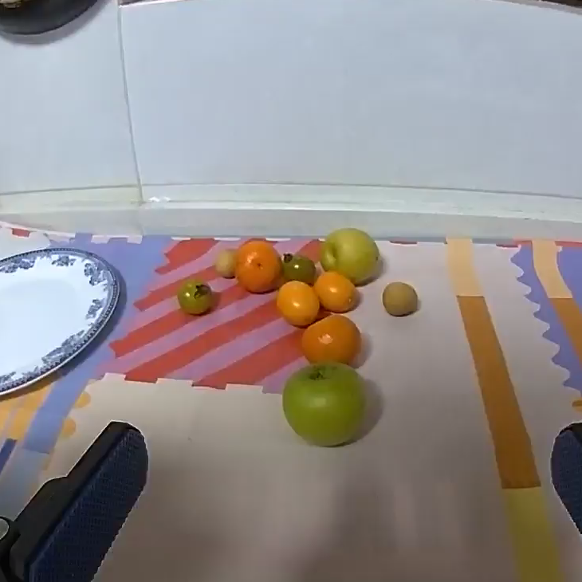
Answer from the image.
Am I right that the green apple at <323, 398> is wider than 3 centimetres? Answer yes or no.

yes

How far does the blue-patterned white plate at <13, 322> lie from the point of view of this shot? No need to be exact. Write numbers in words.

thirty-six centimetres

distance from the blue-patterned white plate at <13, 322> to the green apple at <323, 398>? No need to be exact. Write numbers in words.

thirty centimetres

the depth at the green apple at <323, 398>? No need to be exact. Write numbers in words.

twenty-six centimetres

